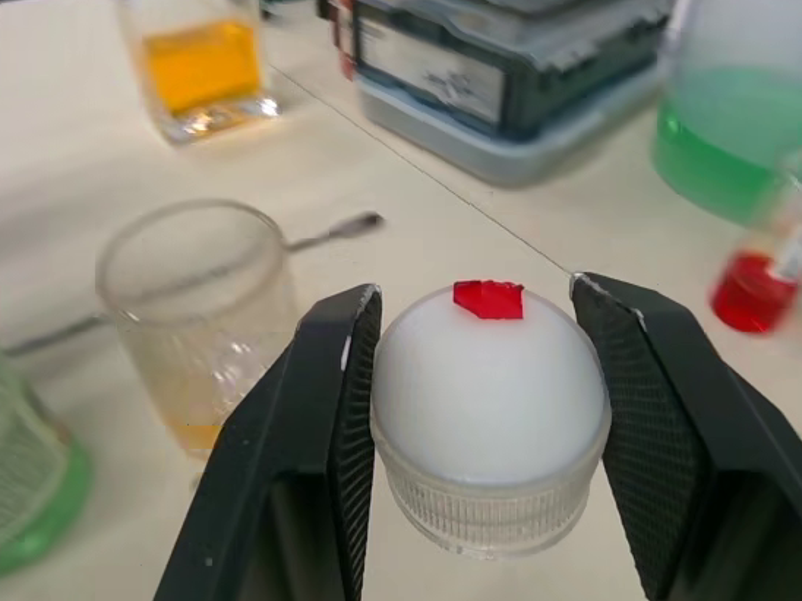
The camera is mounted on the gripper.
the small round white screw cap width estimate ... 34 mm
